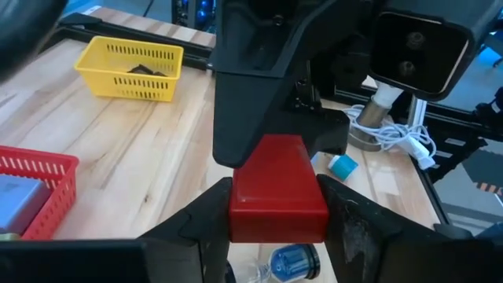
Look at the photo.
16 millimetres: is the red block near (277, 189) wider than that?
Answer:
Yes.
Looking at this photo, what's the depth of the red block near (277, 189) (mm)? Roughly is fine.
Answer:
Roughly 96 millimetres.
